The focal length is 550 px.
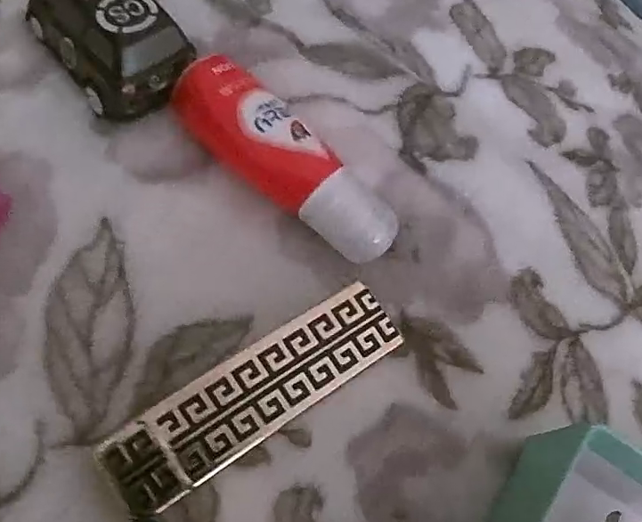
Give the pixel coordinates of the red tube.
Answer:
[264, 134]

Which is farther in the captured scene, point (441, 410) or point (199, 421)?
point (441, 410)

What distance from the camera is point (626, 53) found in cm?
25.3

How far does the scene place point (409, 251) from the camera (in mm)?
161

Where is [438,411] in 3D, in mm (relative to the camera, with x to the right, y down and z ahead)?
(32, 42, 145)

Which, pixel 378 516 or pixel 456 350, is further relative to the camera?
pixel 456 350

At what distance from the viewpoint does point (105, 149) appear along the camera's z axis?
15.0 centimetres

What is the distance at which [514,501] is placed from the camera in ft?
0.419

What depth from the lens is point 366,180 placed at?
16.6 centimetres

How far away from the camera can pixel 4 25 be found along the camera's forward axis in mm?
159

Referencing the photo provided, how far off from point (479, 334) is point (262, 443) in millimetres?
72

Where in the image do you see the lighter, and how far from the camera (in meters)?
(247, 398), 0.129 meters

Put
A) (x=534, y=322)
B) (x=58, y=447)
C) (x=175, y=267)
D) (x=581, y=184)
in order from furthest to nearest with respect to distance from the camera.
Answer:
(x=581, y=184) → (x=534, y=322) → (x=175, y=267) → (x=58, y=447)

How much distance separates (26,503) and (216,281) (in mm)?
75

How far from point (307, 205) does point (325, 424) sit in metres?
0.057

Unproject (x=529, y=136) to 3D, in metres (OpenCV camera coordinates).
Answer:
(0.078, -0.050, 0.197)

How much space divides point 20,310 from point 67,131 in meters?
0.055

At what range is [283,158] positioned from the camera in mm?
142

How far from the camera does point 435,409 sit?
14.5 cm
